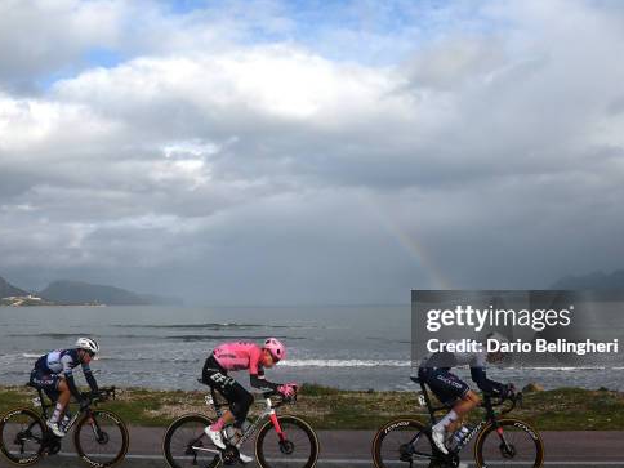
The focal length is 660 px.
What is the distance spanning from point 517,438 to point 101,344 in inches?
2698

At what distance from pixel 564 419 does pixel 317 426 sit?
197 inches

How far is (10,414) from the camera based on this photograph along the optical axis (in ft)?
31.0

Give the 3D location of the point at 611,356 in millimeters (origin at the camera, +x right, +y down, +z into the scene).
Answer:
(26435, 10817, 56981)

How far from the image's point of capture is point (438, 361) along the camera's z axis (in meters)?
8.26

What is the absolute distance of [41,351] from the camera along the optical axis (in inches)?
2409

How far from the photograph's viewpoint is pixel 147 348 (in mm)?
63746

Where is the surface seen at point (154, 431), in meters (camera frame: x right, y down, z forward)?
(-2.85, 3.57, 12.03)

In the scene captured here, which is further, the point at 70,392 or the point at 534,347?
the point at 534,347

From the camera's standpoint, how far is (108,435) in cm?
908

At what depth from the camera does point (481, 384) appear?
7914 millimetres

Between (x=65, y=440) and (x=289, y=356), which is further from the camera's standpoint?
(x=289, y=356)

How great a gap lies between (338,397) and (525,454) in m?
10.9

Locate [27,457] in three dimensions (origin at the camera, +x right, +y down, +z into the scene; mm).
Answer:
(-3977, 3129, 9389)

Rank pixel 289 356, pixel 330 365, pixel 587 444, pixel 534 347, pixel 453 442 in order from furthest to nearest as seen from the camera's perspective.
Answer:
pixel 534 347, pixel 289 356, pixel 330 365, pixel 587 444, pixel 453 442

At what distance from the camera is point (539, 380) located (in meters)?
34.7

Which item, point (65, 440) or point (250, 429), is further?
point (65, 440)

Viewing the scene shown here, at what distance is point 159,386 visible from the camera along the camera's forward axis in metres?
32.6

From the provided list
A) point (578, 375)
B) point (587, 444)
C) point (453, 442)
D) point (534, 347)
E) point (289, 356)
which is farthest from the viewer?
point (534, 347)

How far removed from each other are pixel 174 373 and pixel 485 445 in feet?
112

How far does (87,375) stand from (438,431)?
15.4ft

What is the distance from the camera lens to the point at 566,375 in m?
37.7

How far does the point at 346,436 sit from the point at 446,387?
3.96 m
